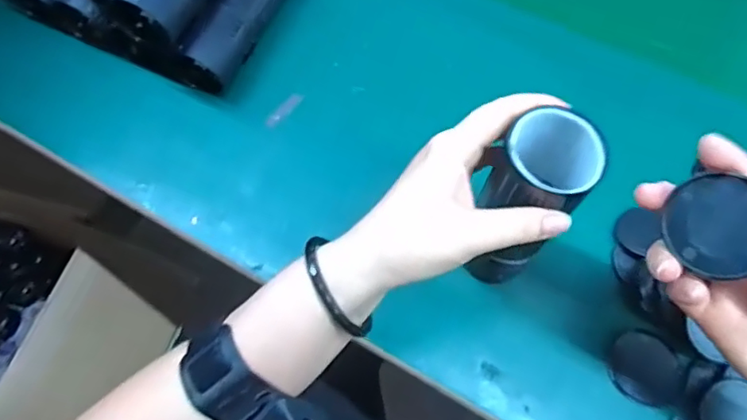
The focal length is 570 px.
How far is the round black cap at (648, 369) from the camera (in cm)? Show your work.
Edge pixels: (609, 369), (687, 369)
Actual size ≈ 5.5 cm
Size in pixels = 687 - 609 = 78 px
Distance from the camera = focal length * actual size / size in pixels = 570 * 5.5 / 78 = 40.2 cm
